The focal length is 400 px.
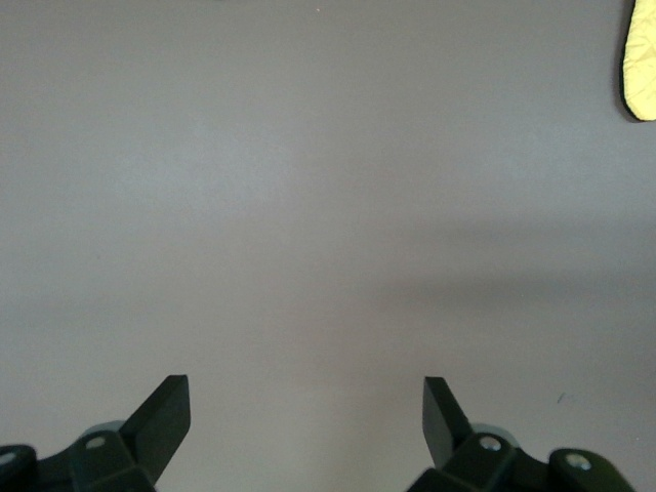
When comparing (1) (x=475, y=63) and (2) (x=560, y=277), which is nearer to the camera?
(1) (x=475, y=63)

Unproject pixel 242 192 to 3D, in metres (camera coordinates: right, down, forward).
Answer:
(-0.131, -0.086, 0.587)

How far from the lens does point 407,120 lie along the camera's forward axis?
56.4 centimetres

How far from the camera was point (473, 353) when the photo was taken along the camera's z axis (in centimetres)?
60.9

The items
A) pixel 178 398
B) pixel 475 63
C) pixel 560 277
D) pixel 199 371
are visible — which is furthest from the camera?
pixel 199 371

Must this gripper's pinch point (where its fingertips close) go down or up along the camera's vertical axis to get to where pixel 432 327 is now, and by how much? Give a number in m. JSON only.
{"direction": "down", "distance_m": 0.055}

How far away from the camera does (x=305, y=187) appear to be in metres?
0.582

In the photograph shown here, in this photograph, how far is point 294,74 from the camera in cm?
56.1

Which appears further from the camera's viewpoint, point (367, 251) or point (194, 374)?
point (194, 374)

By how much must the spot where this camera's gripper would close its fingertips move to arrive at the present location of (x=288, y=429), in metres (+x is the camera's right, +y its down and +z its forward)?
(-0.058, 0.227, 0.473)

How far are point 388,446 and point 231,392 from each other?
268mm

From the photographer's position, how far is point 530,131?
561 millimetres

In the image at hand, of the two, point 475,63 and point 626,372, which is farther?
point 626,372

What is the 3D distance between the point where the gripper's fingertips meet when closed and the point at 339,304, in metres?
0.441

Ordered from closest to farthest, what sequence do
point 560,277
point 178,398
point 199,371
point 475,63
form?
1. point 178,398
2. point 475,63
3. point 560,277
4. point 199,371

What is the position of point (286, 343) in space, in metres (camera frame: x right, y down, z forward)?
(-0.069, 0.145, 0.616)

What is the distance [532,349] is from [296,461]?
41.5 cm

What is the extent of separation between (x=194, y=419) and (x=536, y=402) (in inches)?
21.47

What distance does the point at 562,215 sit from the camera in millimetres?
576

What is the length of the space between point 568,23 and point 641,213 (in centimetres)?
28.9

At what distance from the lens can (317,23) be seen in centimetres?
55.1

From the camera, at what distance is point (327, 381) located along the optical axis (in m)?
0.623

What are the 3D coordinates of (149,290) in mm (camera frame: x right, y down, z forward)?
(-282, 62, 613)

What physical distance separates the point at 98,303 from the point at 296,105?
43.3 centimetres

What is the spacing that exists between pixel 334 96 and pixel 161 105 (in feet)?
0.826

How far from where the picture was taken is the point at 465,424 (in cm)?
11.6

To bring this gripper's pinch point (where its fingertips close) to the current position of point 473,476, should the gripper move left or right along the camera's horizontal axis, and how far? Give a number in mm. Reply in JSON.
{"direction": "right", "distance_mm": 44}
